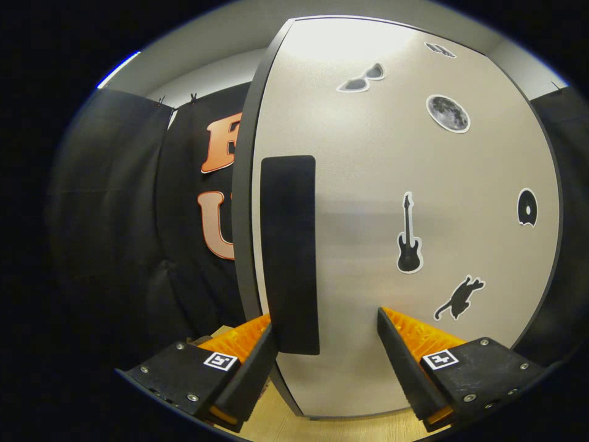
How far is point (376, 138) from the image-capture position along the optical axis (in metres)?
0.136

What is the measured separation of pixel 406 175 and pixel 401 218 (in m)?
0.039

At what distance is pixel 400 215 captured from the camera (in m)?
0.133

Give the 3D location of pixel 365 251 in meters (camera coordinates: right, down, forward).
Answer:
(0.051, 0.026, 0.139)

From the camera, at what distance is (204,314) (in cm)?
78.0

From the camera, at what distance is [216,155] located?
75.7cm

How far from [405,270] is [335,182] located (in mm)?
94

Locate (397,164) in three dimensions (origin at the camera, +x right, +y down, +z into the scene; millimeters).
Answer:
(76, -51, 133)

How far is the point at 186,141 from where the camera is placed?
812 millimetres

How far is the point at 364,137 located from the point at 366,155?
0.69 inches

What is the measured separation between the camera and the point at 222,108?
2.545 ft

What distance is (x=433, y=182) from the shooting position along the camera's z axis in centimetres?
12.7

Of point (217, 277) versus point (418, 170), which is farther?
point (217, 277)

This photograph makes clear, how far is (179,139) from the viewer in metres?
0.823

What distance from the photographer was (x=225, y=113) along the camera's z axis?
0.767m

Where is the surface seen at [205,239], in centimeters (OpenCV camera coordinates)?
(-36.8, 8.2, 76.2)

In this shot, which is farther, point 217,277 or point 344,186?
point 217,277

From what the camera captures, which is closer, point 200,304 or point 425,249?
point 425,249

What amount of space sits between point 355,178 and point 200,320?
1.000m

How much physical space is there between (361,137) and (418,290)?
14.8 cm

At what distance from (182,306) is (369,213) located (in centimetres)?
99.7
